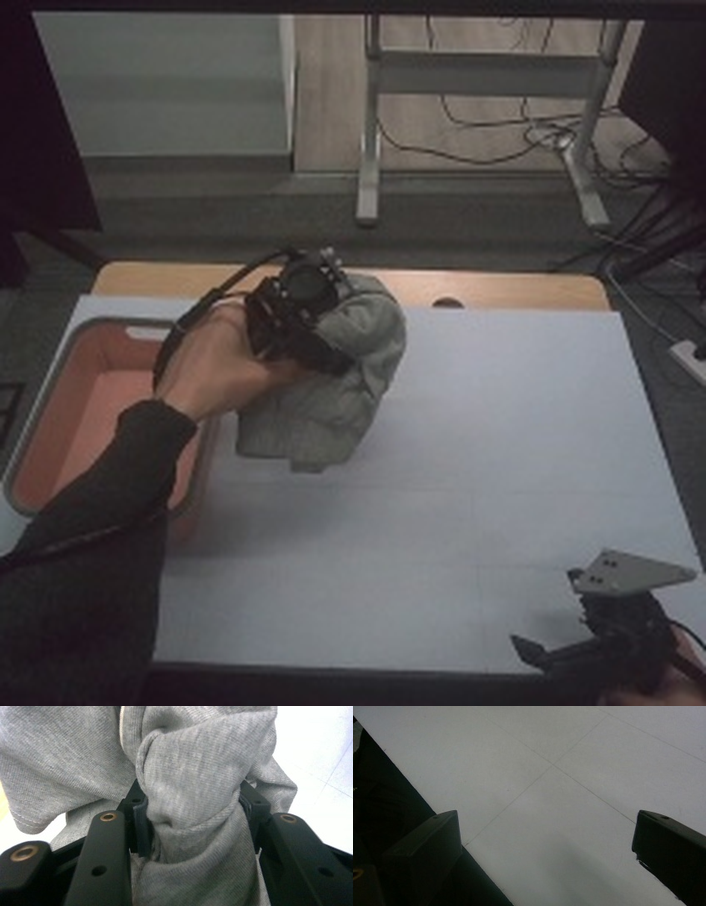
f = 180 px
Input: Estimate, in the real 3D scene, the distance from the point at [116, 722] to the point at [301, 744]. Round it.
Output: Roughly 0.30 m.
Input: Estimate, in the real 3D scene, the distance from the grey garment at [196, 790] to the point at [76, 764]. Round it.
Output: Roughly 0.07 m.
Input: Estimate, in the real 3D scene, the distance from the point at [153, 833] to the point at [73, 766]. Round it.
Output: Roughly 0.06 m.
